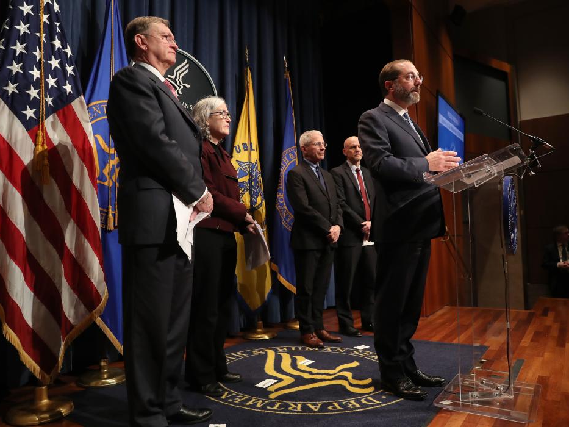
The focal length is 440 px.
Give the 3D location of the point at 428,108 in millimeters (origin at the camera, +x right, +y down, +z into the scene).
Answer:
(1705, -1239, 5235)

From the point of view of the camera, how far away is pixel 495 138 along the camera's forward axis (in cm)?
729

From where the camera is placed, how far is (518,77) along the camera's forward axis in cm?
817

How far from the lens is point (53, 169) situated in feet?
7.19

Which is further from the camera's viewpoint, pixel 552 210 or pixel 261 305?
pixel 552 210

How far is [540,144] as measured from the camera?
2.09 meters

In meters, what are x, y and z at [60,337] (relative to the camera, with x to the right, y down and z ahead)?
(-1.09, 0.60, 2.14)

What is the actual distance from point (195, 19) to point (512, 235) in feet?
10.5

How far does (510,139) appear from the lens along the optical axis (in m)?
7.90

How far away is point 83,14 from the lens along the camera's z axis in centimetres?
294

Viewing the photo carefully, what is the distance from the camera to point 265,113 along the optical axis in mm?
4363

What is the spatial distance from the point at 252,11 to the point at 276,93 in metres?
0.82

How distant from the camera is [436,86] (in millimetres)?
5591

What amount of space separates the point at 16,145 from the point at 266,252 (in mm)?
1421

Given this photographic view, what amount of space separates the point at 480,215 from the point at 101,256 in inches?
73.8

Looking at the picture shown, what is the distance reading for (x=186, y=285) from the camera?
178 centimetres

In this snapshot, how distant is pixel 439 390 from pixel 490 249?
2.69ft

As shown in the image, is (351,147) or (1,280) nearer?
(1,280)

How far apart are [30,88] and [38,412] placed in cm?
154

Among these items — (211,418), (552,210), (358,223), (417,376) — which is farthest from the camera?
(552,210)

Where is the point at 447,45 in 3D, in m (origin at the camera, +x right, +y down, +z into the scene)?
(2.31, -2.38, 6.25)

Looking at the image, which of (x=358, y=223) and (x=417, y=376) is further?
(x=358, y=223)

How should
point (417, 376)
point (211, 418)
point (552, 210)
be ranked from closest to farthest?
1. point (211, 418)
2. point (417, 376)
3. point (552, 210)
